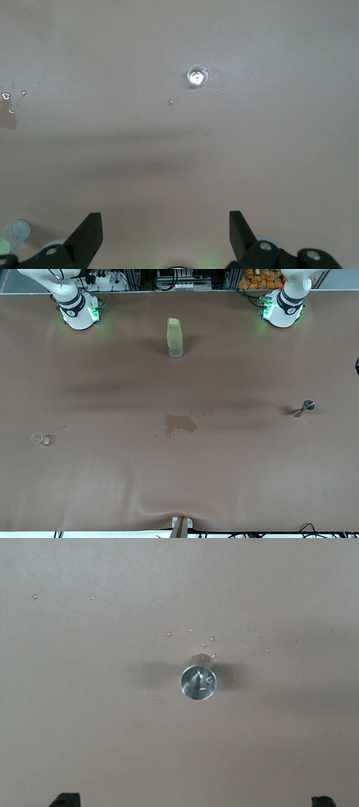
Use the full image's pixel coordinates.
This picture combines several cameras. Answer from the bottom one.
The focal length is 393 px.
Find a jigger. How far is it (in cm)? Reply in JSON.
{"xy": [198, 682], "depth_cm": 52.3}
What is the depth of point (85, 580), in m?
0.61
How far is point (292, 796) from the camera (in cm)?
67.6
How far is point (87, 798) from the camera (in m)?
0.68
